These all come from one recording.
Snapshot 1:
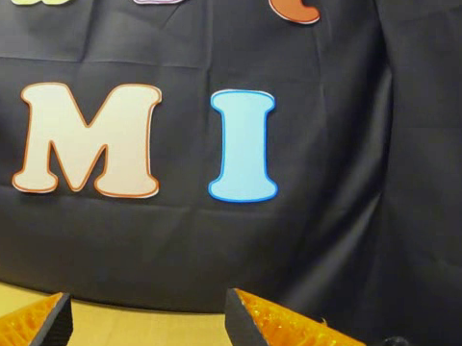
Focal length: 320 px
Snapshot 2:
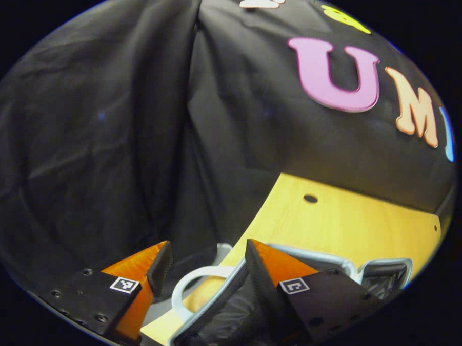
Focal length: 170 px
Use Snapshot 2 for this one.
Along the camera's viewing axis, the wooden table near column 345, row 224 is 0.372 m out.
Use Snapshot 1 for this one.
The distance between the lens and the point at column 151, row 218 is 0.695 m.
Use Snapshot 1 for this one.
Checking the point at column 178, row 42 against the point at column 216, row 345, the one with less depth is the point at column 216, row 345.
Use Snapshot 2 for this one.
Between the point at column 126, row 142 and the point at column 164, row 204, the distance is 0.306 m.
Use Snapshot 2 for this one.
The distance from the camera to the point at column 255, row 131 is 0.610 m.
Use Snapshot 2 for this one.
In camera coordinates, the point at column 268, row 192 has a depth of 0.735 m.
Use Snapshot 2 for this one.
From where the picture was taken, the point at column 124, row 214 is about 0.434 m away.
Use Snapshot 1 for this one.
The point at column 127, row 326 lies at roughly 0.609 m from the camera.
